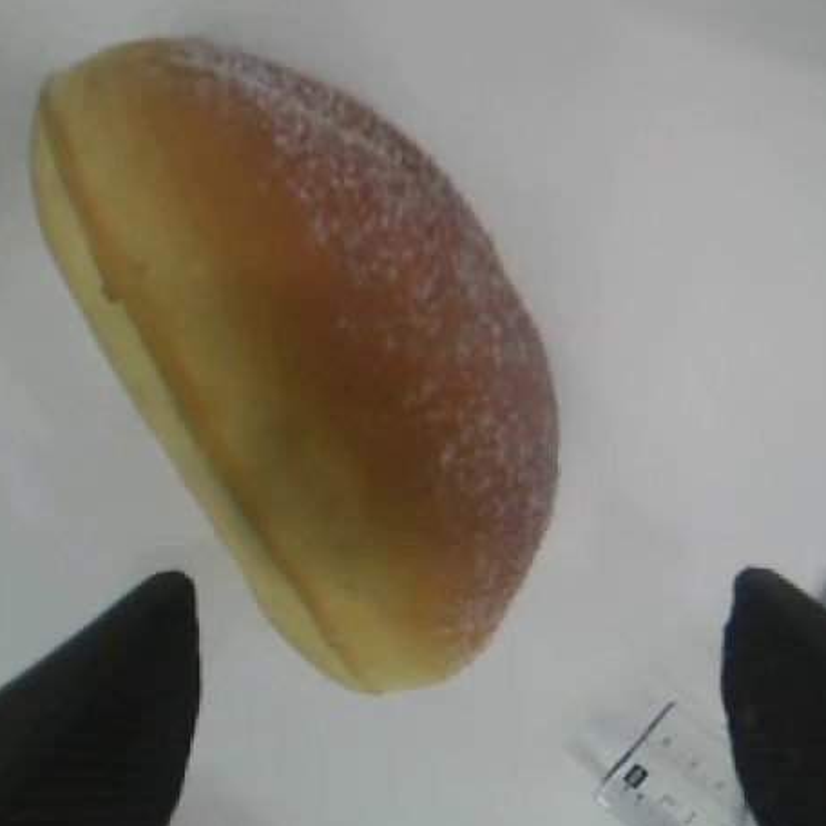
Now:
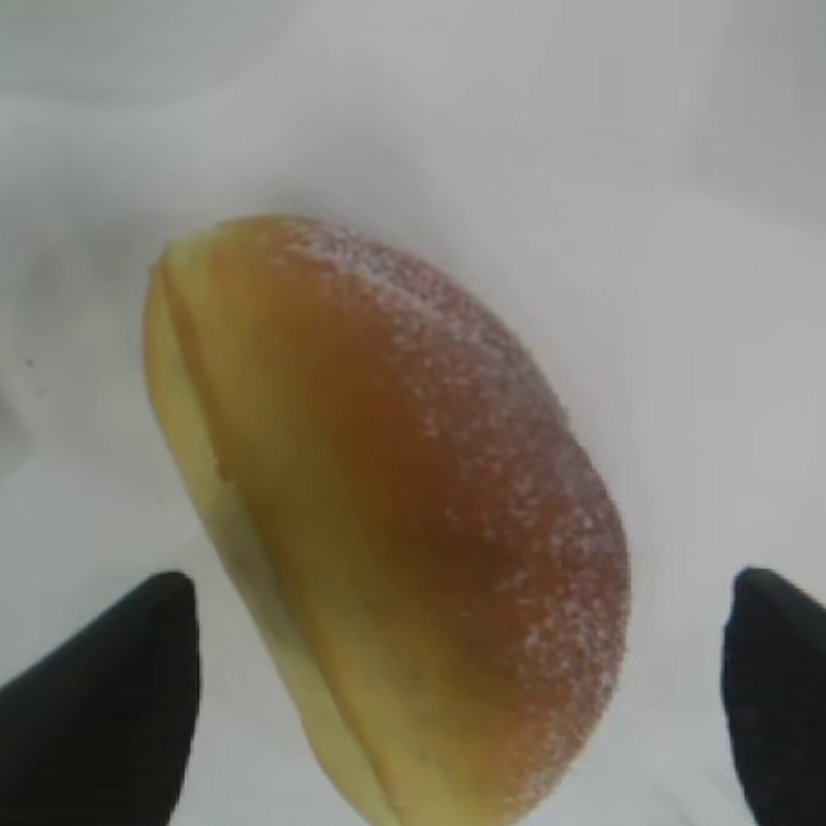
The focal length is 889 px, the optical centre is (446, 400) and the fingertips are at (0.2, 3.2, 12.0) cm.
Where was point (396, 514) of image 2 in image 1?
[288, 326]
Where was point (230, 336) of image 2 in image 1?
[106, 150]
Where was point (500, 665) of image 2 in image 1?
[417, 483]
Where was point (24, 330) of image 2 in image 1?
out of view
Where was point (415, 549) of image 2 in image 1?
[313, 363]
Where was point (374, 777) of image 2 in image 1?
[307, 612]
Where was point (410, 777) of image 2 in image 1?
[343, 612]
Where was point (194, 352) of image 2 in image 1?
[72, 171]
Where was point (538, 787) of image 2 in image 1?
[477, 617]
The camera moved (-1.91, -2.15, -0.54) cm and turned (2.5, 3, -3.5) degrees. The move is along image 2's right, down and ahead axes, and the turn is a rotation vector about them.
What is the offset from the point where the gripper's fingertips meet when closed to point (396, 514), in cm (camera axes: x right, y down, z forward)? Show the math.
Match in image 1: (288, 326)
Lens distortion: small
Corrected for the turn = (288, 326) rotated by (-2.5, -3, 3.5) degrees = (244, 353)
Shift in y = 353 - 514 = -161 px
Pixels from centre = 353 - 400 = -47 px
Depth = (focal length * move down - pixels from centre * move ahead) / shift = (889 * (-2.15) - (-47) * (-0.54)) / (-161) = (-1911.35 - 25.38) / (-161) = -1936.73 / (-161) = 12.0 cm
Right of the camera = (x - centre x) * depth / focal length = (396 - 446) * 12.0 / 889 = -0.7 cm
Down from the camera = (y - centre y) * depth / focal length = (514 - 400) * 12.0 / 889 = 1.5 cm
Offset = (right, down, depth) - fingertips = (-0.7, 1.5, 12.0) - (0.2, 3.2, 12.0) = (-0.9, -1.7, 0.0) cm
Is that point where the fingertips would close? maybe
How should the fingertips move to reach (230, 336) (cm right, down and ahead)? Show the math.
Match in image 1: (106, 150)
Lens distortion: small
Corrected for the turn = (106, 150) rotated by (-2.5, -3, 3.5) degrees = (71, 165)
Shift in y = 165 - 336 = -171 px
Pixels from centre = 165 - 400 = -235 px
Depth = (focal length * move down - pixels from centre * move ahead) / shift = (889 * (-2.15) - (-235) * (-0.54)) / (-171) = (-1911.35 - 126.9) / (-171) = -2038.25 / (-171) = 11.9 cm
Right of the camera = (x - centre x) * depth / focal length = (230 - 446) * 11.9 / 889 = -2.9 cm
Down from the camera = (y - centre y) * depth / focal length = (336 - 400) * 11.9 / 889 = -0.9 cm
Offset = (right, down, depth) - fingertips = (-2.9, -0.9, 11.9) - (0.2, 3.2, 12.0) = (-3.1, -4.1, -0.1) cm
Is that point where the fingertips would close? no
